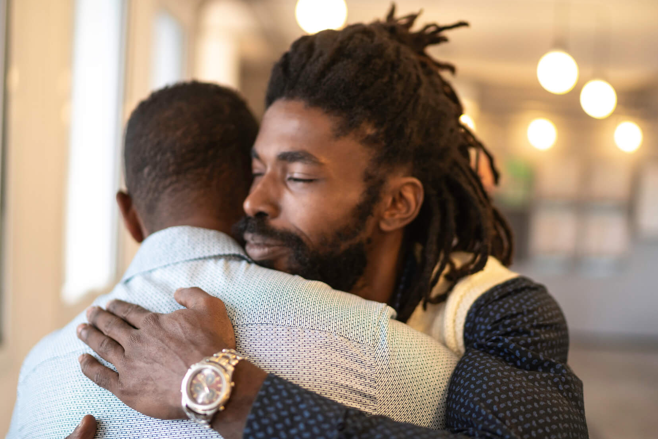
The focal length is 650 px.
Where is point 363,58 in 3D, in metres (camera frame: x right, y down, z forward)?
(0.07, -0.34, 1.37)

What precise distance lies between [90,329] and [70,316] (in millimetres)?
1915

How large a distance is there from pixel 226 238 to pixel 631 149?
5.94 m

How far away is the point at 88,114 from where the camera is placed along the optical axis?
3.34 metres

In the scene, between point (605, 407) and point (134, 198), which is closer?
point (134, 198)

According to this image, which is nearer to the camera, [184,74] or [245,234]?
[245,234]

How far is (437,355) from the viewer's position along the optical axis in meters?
1.06

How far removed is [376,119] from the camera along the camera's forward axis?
1380 mm

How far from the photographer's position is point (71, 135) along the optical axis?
3154mm

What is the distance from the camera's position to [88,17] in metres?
3.28

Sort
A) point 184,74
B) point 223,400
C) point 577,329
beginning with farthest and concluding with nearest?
1. point 577,329
2. point 184,74
3. point 223,400

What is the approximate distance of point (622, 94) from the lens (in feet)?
27.8

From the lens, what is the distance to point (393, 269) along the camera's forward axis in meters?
1.52

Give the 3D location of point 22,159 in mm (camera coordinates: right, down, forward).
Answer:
(-1017, -200, 2147)

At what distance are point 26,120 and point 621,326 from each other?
27.3ft

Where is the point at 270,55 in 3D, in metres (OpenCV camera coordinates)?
(-0.61, -1.71, 6.81)

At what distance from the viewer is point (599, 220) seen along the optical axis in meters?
8.63

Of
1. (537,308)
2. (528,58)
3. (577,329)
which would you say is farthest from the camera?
(577,329)

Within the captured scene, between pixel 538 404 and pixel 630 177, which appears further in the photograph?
pixel 630 177

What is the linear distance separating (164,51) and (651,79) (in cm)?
597

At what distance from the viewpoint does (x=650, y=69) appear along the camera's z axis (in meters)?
7.47

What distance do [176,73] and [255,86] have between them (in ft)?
2.86

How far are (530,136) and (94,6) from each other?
454cm
